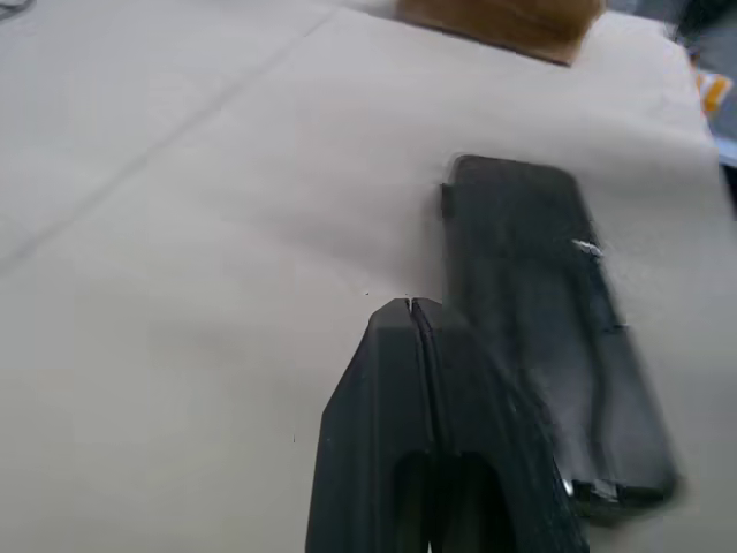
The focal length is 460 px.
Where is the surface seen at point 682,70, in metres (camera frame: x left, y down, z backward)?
(-0.329, -0.220, -0.473)

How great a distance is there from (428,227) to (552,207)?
70mm

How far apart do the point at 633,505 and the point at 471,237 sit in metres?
0.13

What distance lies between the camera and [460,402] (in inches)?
2.43

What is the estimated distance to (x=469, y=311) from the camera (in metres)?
0.20

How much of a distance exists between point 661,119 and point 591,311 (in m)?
0.29

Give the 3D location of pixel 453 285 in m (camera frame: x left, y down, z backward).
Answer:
(-0.040, 0.003, -0.220)

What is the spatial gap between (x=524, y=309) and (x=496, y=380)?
0.487 ft

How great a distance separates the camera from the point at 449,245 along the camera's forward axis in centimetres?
23.8

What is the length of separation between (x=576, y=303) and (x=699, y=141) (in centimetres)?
27.8

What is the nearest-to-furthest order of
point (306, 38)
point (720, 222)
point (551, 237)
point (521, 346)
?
point (521, 346) → point (551, 237) → point (720, 222) → point (306, 38)

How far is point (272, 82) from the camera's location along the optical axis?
37.4 cm

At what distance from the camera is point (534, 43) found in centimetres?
46.3

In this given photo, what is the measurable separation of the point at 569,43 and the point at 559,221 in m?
0.33

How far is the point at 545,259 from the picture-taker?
0.23 meters

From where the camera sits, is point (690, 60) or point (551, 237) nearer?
point (551, 237)

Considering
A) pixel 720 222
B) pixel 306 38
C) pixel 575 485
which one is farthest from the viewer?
pixel 306 38

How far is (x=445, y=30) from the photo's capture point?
18.81 inches

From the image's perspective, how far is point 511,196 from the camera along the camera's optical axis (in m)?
0.26

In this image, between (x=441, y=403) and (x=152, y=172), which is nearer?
(x=441, y=403)

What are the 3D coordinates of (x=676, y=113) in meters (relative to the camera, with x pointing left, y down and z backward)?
(-0.279, -0.151, -0.409)

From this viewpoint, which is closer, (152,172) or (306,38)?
(152,172)

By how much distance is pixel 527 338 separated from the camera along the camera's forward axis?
0.20 meters
